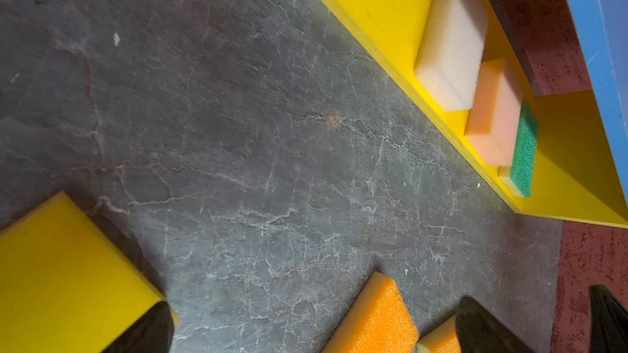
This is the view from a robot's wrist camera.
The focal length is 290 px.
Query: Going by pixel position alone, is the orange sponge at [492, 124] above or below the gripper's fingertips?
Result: above
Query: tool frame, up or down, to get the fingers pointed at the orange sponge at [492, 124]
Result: down
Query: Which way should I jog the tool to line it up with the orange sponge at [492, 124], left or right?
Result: right
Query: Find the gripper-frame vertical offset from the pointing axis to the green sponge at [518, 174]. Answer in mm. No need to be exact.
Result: down 122 mm
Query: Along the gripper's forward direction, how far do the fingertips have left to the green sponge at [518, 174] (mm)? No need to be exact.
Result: 278 mm
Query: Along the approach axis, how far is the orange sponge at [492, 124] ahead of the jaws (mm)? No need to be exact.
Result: 237 mm
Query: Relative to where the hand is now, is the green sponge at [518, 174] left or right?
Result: right
